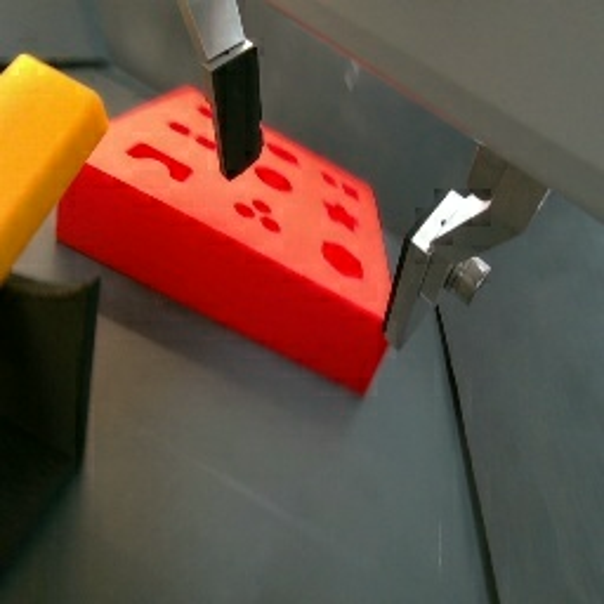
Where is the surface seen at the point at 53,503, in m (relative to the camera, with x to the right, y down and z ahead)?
(-0.097, 0.061, 0.146)

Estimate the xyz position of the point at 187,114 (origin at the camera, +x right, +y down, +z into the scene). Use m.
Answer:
(-0.102, -0.134, 0.347)

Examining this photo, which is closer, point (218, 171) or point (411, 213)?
point (218, 171)

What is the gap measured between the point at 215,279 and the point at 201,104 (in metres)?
0.210

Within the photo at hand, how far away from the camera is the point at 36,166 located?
0.422 feet

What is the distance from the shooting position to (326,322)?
246mm

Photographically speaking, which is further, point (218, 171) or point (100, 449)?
point (218, 171)

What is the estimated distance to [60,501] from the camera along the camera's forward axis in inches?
5.83

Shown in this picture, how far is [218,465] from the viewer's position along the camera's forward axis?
0.610ft

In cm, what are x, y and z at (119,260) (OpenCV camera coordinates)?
(-11.7, -2.1, 24.5)

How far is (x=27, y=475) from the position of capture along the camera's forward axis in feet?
0.469

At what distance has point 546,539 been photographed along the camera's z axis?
199 mm

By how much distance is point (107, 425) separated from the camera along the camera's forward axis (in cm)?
17.6

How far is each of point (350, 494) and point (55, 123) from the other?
0.630ft

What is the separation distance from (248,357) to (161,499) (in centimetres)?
9.5

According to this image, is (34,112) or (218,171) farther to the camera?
(218,171)

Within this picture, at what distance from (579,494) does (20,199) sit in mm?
288

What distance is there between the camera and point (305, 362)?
261 millimetres

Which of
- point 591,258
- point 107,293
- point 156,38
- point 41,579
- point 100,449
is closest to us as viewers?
point 41,579

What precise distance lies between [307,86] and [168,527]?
450 mm

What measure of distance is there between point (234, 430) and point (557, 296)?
0.302 metres

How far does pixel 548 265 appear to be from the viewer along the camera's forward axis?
1.196 feet

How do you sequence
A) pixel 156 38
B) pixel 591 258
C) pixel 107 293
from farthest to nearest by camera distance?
pixel 156 38 > pixel 591 258 > pixel 107 293
